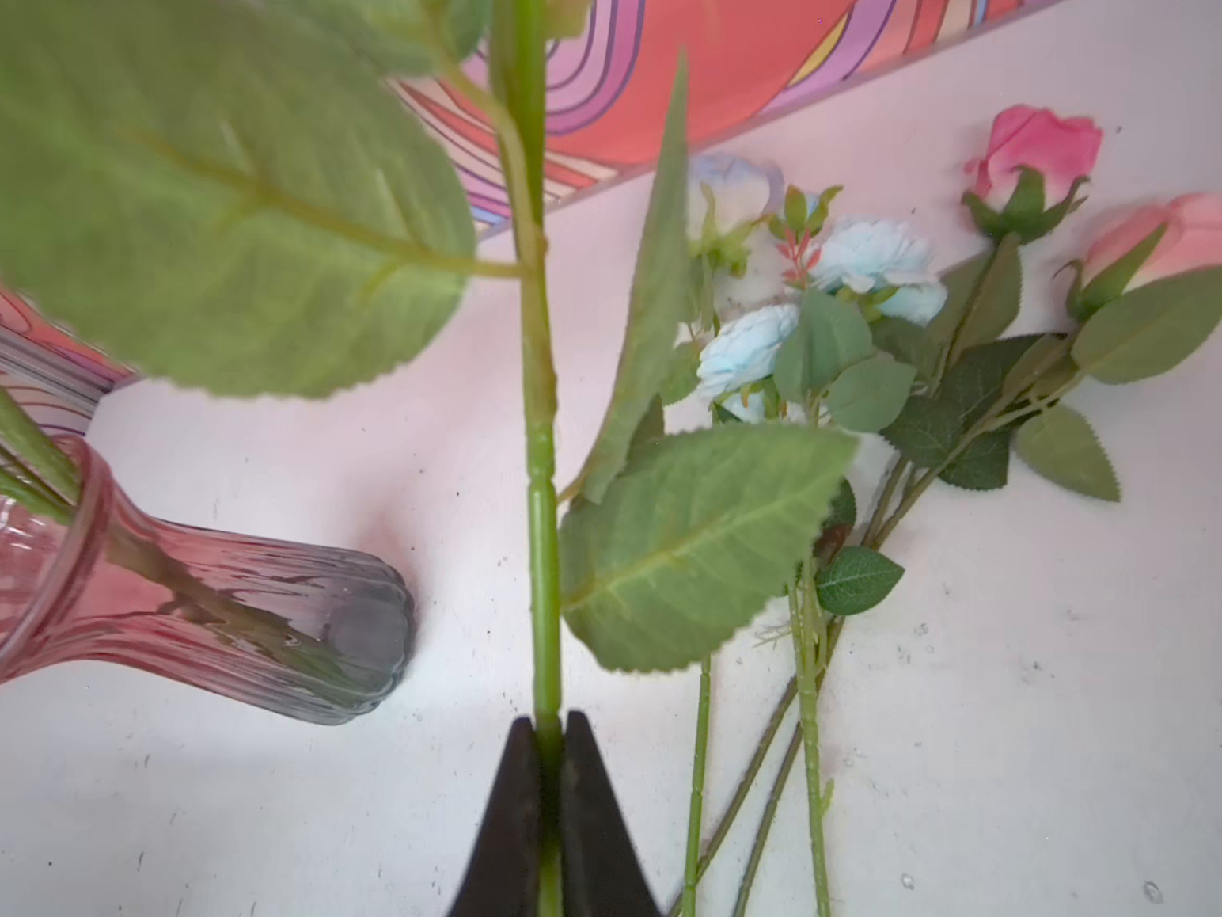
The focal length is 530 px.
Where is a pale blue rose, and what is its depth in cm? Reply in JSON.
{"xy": [739, 354], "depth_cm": 28.8}
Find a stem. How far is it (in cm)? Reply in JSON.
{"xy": [702, 713], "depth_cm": 27.2}
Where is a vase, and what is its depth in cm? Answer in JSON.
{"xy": [280, 625], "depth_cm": 28.4}
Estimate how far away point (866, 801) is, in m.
0.235
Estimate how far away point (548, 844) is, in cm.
7.7
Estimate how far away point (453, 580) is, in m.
0.372
